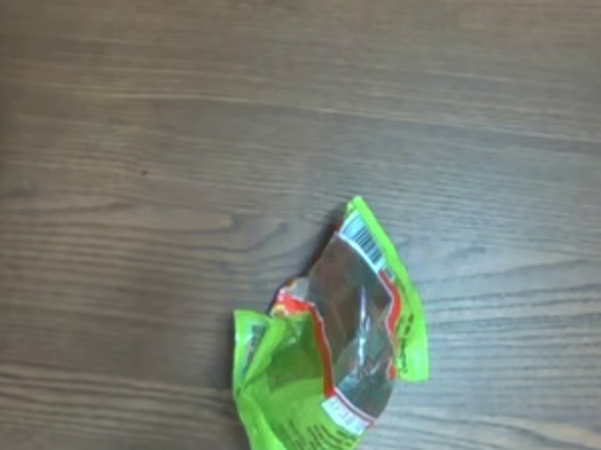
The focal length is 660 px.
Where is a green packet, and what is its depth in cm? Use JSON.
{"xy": [336, 342], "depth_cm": 40.5}
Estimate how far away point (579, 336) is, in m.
0.474
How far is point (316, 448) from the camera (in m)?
0.403
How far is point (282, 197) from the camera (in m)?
0.488
